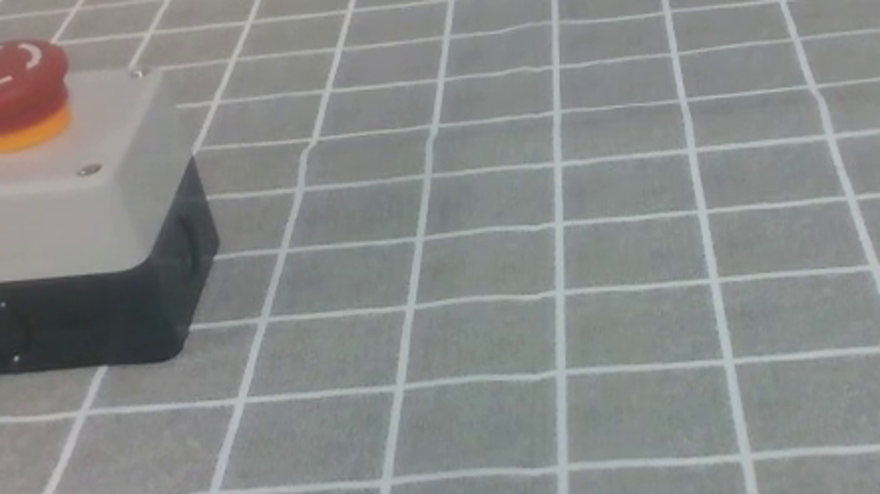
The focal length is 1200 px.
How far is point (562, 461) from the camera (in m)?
0.322
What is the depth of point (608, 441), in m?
0.325
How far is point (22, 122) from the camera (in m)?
0.345
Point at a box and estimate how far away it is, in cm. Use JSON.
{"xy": [24, 216], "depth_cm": 34.2}
